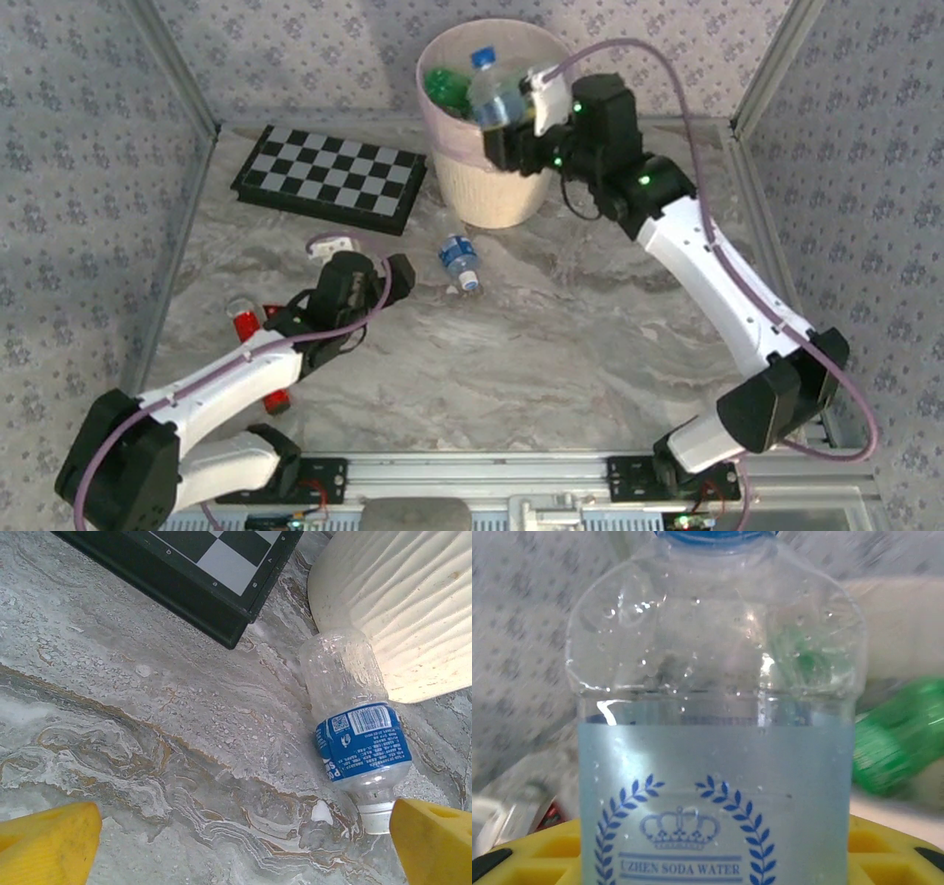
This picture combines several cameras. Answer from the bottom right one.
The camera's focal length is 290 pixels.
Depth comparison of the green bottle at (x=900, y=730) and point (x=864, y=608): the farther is point (x=864, y=608).
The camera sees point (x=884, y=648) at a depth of three hundred twenty-three millimetres.
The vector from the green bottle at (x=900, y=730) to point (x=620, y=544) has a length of six hundred ninety-five millimetres.
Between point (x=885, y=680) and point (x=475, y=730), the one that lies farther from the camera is point (x=475, y=730).
